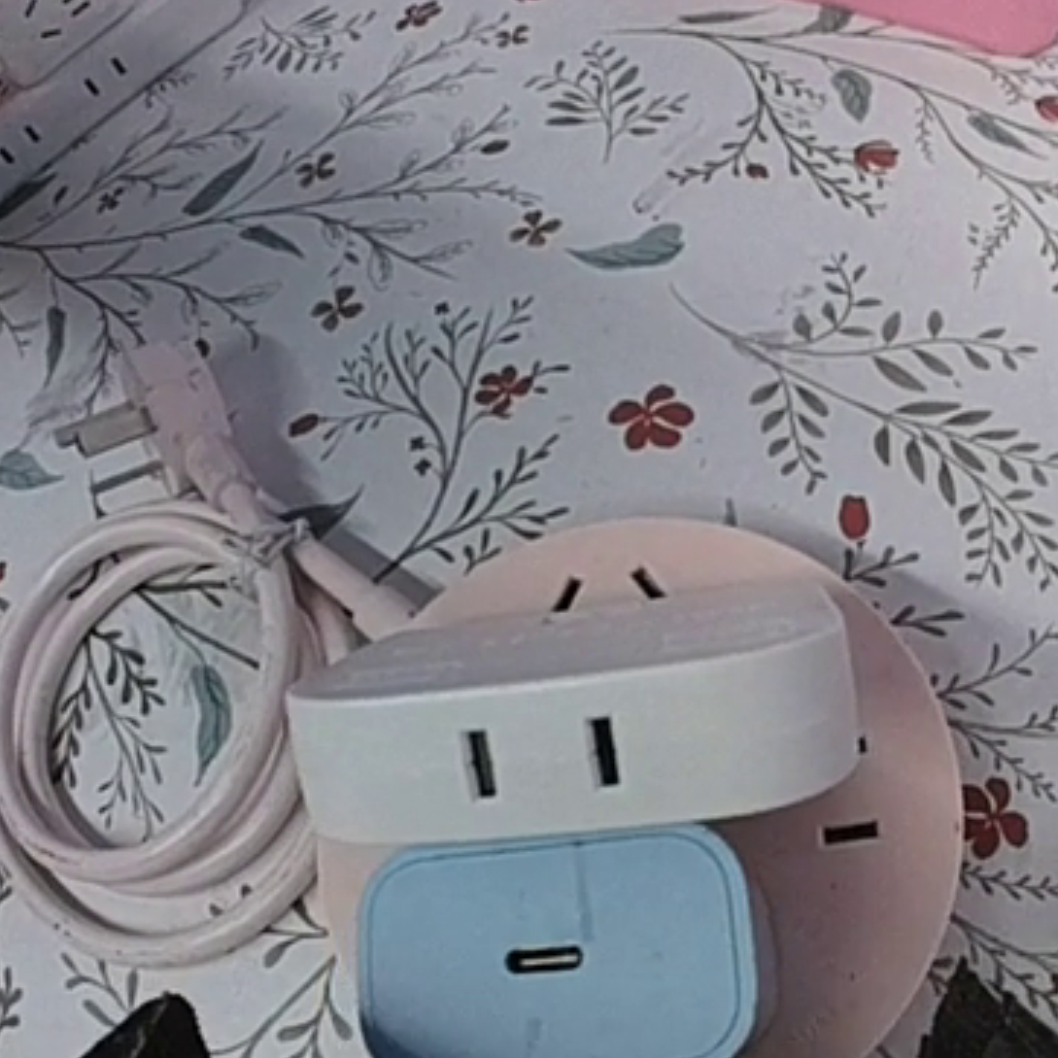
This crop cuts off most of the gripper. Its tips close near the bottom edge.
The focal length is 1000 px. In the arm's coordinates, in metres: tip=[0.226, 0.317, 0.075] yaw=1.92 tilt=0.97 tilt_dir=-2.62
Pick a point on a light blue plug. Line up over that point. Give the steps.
Light blue plug: at (534, 960)
Spot straight below the gripper: (568, 1053)
Offset right in the image ~ -0.003 m
Offset up in the image ~ 0.010 m
Image right, in the arm's axes = (cos(yaw), sin(yaw)) = (cos(1.92), sin(1.92)) = (-0.342, 0.940)
Image up, in the arm's axes = (-sin(yaw), cos(yaw)) = (-0.940, -0.342)
Move = offset right * image right + offset up * image up = -0.003 * (-0.342, 0.940) + 0.010 * (-0.940, -0.342) = (-0.008, -0.006) m
New position = tip + move = (0.226, 0.317) + (-0.008, -0.006) = (0.218, 0.311) m
Distance to move = sqrt((-0.008)**2 + (-0.006)**2) = 0.010 m
Lined up before the move (within 0.02 m)? 0.010 < 0.02, so yes
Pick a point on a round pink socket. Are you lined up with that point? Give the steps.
Round pink socket: at (852, 870)
Spot straight below the gripper: (568, 1053)
Offset right in the image ~ 0.032 m
Offset up in the image ~ 0.024 m
Image right, in the arm's axes = (cos(yaw), sin(yaw)) = (cos(1.92), sin(1.92)) = (-0.342, 0.940)
Image up, in the arm's axes = (-sin(yaw), cos(yaw)) = (-0.940, -0.342)
Move = offset right * image right + offset up * image up = 0.032 * (-0.342, 0.940) + 0.024 * (-0.940, -0.342) = (-0.034, 0.022) m
New position = tip + move = (0.226, 0.317) + (-0.034, 0.022) = (0.192, 0.339) m
Distance to move = sqrt((-0.034)**2 + 0.022**2) = 0.040 m
Lined up (within 0.02 m)? 0.040 >= 0.02, so no
